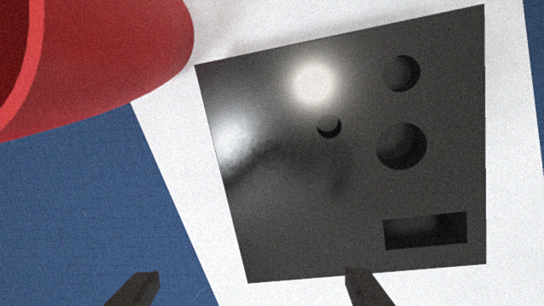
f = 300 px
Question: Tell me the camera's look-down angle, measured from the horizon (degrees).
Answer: 73

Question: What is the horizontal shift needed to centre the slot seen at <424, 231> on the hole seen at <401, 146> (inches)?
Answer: 1.9

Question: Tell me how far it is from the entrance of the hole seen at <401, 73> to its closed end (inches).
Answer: 0.5

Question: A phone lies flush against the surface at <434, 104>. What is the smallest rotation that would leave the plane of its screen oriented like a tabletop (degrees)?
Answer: 0

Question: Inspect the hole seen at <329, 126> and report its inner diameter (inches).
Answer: 0.5

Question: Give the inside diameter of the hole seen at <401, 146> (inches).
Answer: 0.9

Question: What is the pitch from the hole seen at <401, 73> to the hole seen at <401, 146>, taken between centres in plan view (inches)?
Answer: 1.3

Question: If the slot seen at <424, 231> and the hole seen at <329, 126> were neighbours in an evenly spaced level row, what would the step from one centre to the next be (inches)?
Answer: 2.9

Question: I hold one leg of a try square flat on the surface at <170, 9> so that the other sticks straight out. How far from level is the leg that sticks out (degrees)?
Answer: 7

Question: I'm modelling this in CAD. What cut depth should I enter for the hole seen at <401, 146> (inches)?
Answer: 0.7

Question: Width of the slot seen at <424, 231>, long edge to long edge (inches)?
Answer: 0.7

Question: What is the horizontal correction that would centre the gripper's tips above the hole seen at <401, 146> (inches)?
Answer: 3.1

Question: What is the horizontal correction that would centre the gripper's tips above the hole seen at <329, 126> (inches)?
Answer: 2.4

